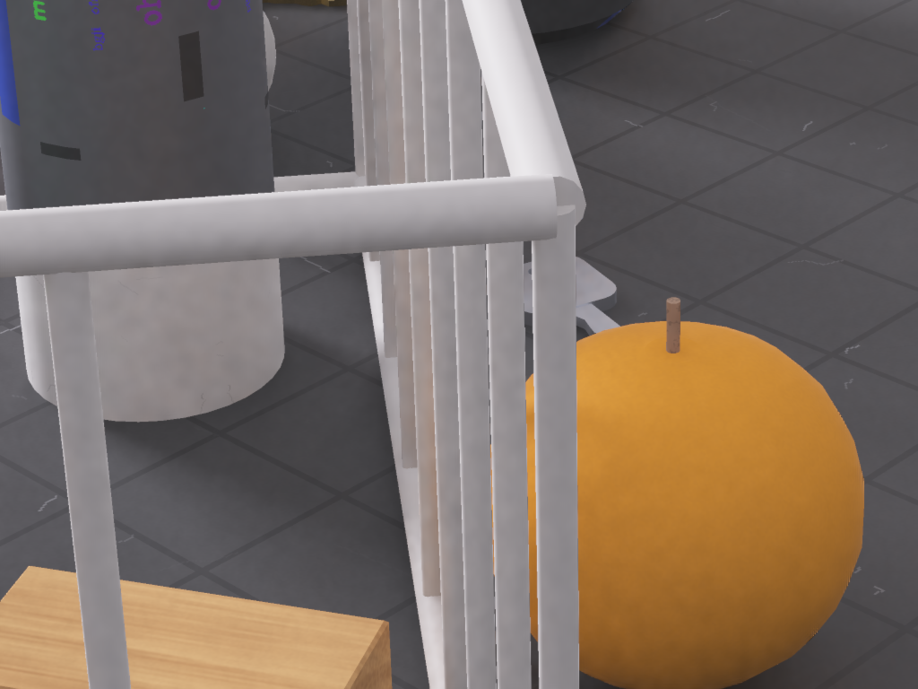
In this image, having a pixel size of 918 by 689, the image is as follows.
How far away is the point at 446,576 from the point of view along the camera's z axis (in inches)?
18.86

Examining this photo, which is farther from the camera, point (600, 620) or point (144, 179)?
point (144, 179)

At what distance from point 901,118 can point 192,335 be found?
236mm

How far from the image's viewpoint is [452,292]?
0.453 meters

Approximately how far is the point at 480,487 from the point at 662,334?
0.104m

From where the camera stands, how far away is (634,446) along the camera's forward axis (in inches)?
19.16

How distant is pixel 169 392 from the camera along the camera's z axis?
615mm

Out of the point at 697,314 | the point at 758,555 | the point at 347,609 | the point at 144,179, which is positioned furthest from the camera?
the point at 697,314

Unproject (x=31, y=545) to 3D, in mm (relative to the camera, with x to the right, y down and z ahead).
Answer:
(-89, 42, 574)

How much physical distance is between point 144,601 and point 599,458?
0.282ft

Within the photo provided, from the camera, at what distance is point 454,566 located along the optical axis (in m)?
0.478

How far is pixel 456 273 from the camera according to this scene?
1.303 ft

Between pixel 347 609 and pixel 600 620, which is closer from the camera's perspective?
pixel 600 620

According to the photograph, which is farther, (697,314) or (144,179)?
(697,314)

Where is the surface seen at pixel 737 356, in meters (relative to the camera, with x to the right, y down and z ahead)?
(0.051, 0.002, 0.503)

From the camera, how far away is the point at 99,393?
29.0cm

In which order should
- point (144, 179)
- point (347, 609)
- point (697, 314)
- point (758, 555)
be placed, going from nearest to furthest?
point (758, 555)
point (347, 609)
point (144, 179)
point (697, 314)

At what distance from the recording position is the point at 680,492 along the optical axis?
0.483 m

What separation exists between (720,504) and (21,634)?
12.5cm

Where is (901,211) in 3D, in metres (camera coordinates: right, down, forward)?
(0.112, -0.034, 0.702)

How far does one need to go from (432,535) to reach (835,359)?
141mm

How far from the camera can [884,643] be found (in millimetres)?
535

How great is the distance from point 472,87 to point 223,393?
9.81 inches
